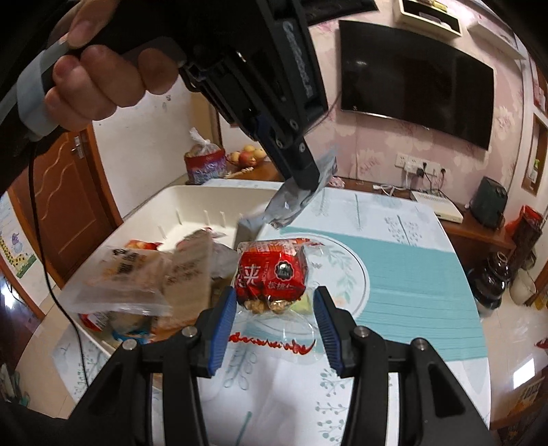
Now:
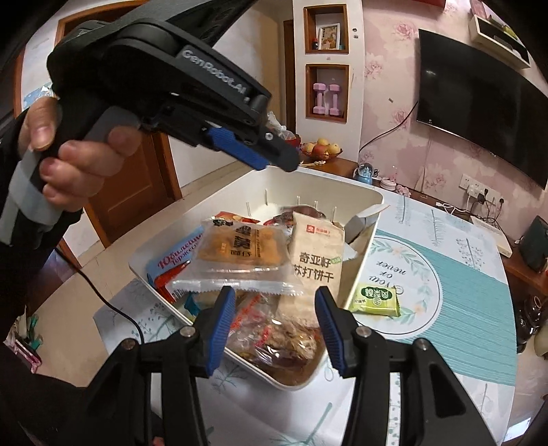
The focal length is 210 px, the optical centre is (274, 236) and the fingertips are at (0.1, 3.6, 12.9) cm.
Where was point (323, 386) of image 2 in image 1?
[240, 394]
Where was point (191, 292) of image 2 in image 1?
[108, 318]
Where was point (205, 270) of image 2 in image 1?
[90, 298]
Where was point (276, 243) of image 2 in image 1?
[156, 265]
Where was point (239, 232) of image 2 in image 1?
[126, 260]
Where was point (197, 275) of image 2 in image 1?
[84, 303]
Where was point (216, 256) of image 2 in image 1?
[101, 285]
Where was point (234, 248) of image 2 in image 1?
[118, 274]
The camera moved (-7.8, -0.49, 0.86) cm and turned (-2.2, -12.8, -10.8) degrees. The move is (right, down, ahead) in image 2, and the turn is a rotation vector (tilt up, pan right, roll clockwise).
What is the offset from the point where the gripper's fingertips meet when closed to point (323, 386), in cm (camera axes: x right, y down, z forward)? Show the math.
Match in image 1: (240, 394)
Lens distortion: too large to triangulate
Depth by eye ≈ 17.5 cm
Right of the camera ≈ 5.2 cm
Down from the camera ≈ 15.7 cm
Offset = (right, down, depth) - fingertips = (5.2, 15.7, 17.5) - (0.1, 3.6, 12.9) = (5.1, 12.1, 4.6) cm
Would the fingertips close on that exact spot? no
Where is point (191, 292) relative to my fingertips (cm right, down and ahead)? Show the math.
Match in image 1: (108, 318)
Lens distortion: too large to triangulate
Depth by eye ≈ 23.3 cm
Right of the camera ≈ -10.1 cm
Down from the camera ≈ 6.8 cm
Offset = (right, down, depth) - fingertips = (-10.1, 6.8, 23.3) - (0.1, 3.6, 12.9) = (-10.2, 3.2, 10.4) cm
Would the fingertips close on that exact spot? no
